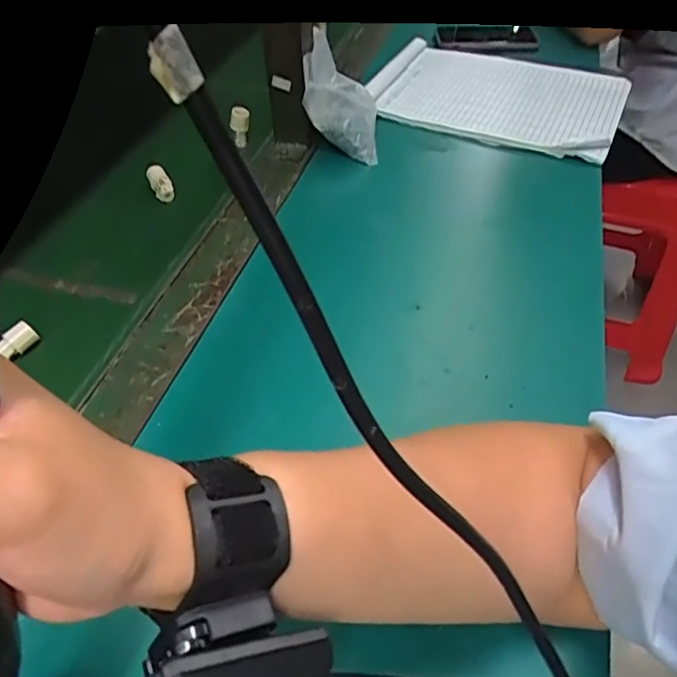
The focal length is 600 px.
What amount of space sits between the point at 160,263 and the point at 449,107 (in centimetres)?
41.7

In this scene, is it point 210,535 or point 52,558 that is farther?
point 210,535

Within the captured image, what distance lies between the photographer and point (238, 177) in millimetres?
143

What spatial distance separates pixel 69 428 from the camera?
17.5cm

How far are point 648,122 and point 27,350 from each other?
1023 mm

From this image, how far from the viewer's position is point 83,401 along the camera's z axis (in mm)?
431

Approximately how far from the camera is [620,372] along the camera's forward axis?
1387 mm

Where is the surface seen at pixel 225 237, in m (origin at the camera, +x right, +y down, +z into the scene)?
(-0.105, -0.094, 0.557)

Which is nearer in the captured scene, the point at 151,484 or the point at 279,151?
the point at 151,484

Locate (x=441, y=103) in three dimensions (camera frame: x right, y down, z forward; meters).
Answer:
(0.133, -0.303, 0.776)

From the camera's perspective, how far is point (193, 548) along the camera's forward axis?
0.621 feet

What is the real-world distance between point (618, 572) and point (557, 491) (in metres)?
0.044

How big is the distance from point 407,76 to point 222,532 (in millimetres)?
723

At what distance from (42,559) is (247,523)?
0.068m

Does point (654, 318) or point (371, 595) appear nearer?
point (371, 595)

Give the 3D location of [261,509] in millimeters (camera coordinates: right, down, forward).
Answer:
(-26, 59, 206)

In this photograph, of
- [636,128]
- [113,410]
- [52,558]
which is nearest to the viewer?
[52,558]

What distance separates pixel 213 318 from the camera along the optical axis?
485mm

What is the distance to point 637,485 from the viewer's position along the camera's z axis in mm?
243

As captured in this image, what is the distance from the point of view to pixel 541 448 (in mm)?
298

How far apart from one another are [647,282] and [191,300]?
5.014ft

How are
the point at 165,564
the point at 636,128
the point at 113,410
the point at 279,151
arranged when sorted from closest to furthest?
the point at 165,564 < the point at 113,410 < the point at 279,151 < the point at 636,128

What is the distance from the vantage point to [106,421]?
0.412 meters
